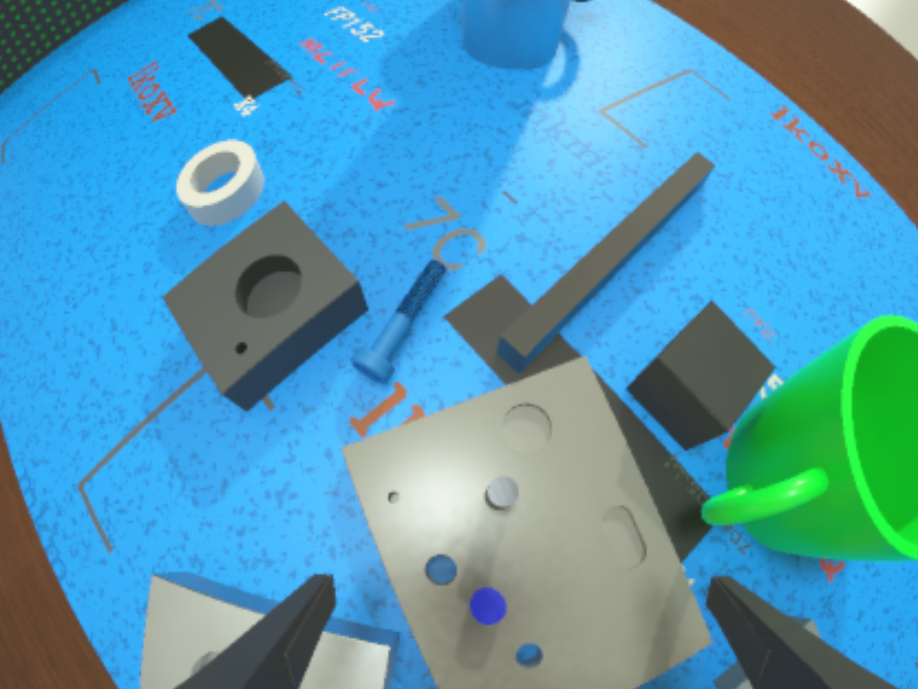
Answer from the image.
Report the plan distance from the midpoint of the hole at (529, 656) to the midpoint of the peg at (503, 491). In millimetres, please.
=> about 67mm
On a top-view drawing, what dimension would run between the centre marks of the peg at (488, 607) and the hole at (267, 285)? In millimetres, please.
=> about 163mm
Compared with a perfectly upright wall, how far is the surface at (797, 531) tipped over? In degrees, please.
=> about 5°
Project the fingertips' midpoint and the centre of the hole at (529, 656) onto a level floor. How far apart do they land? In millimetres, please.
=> about 33mm
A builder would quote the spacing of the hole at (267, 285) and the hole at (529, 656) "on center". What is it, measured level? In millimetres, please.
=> about 190mm
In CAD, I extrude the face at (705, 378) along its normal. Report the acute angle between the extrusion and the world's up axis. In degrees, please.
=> about 0°
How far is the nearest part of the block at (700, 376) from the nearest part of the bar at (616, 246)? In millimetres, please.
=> about 41mm
